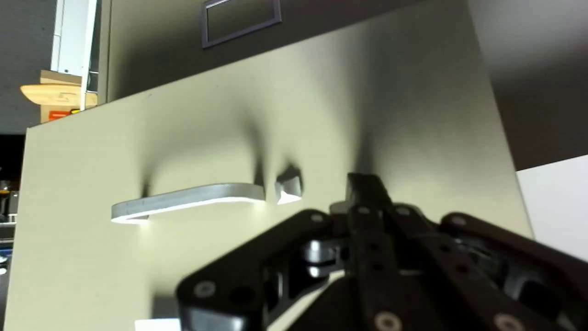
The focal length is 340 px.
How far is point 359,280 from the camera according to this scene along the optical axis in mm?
82

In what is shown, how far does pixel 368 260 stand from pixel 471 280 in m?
0.025

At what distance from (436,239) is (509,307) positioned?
3.1 centimetres

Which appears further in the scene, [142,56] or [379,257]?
[142,56]

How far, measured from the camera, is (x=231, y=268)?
0.093 meters

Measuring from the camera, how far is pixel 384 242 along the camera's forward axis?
0.100m

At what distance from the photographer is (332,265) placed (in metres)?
0.126

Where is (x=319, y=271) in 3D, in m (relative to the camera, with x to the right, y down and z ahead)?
(0.009, 0.038, 0.124)

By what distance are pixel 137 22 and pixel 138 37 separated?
0.018 meters

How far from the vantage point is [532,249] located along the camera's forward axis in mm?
104

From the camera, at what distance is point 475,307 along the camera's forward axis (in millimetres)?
73

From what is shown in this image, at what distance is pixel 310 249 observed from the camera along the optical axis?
0.382 feet

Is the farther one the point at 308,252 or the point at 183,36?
the point at 183,36

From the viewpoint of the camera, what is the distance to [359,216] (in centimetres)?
12.2

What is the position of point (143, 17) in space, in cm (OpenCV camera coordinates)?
(-16.9, -16.5, 37.1)

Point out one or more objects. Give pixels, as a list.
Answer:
- small metal knob [289,190]
- handle [188,198]

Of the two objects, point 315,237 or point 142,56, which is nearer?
point 315,237

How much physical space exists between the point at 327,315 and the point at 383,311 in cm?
1.6
